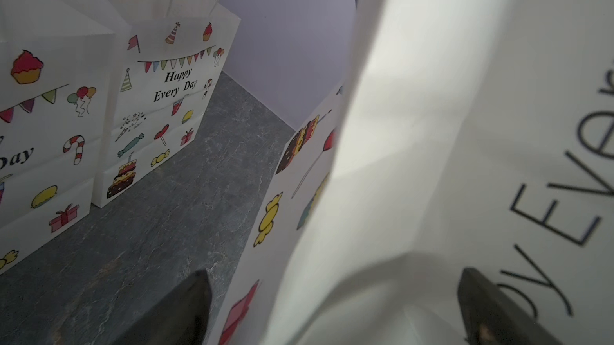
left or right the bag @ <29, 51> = left
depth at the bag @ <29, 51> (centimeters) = 19.4
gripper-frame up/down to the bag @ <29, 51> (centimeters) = 5.2 up
